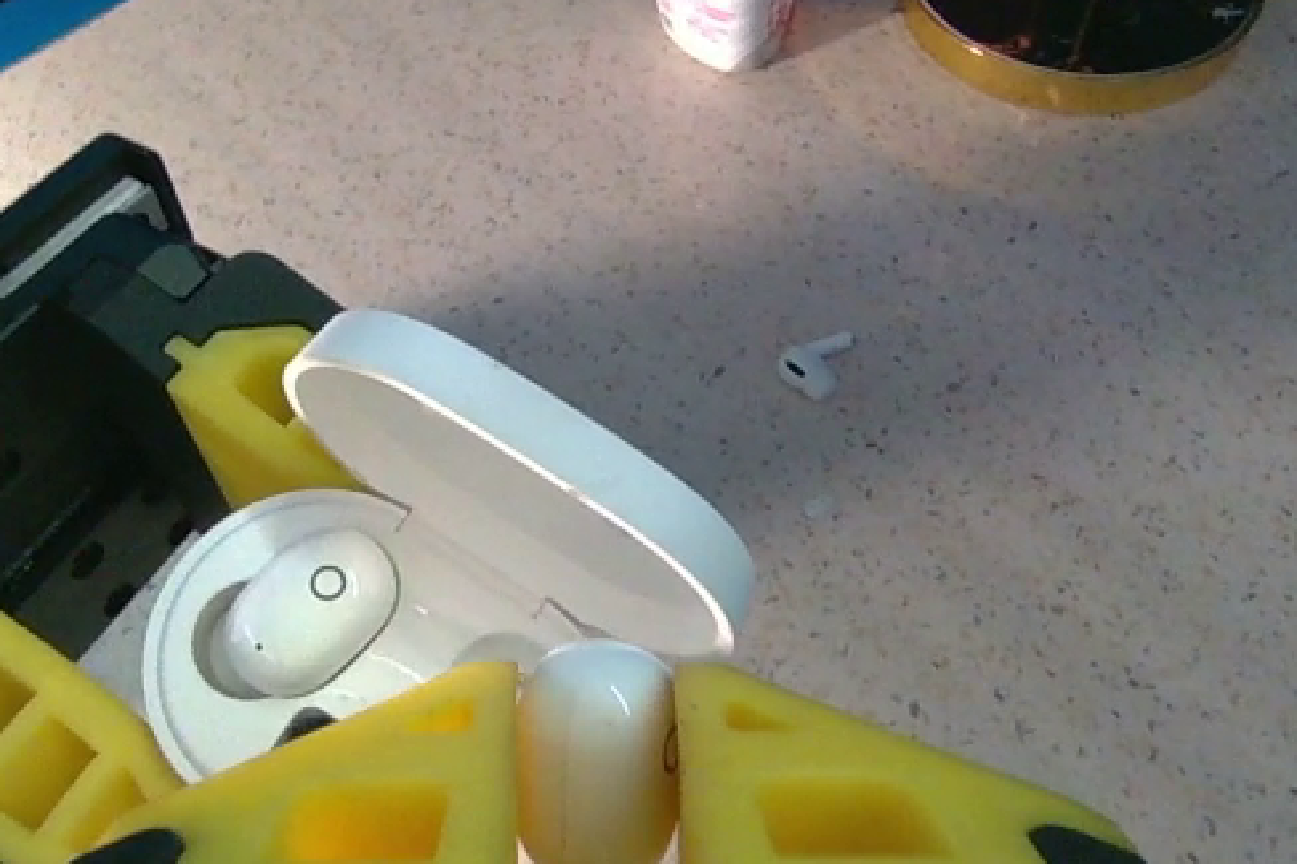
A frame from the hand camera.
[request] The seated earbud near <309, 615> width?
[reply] Approximately 1.5 cm.
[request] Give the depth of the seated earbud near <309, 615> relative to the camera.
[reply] About 12.0 cm from the camera.
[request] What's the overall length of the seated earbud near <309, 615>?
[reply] Looks like 2.4 cm.
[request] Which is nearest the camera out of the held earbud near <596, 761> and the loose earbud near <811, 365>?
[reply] The held earbud, by the look of it.
